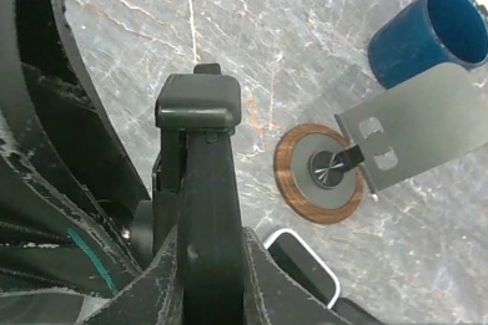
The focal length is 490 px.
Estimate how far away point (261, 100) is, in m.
0.442
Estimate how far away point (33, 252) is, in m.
0.140
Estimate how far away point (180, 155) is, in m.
0.143
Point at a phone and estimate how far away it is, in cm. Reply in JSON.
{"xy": [285, 245], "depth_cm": 39.5}
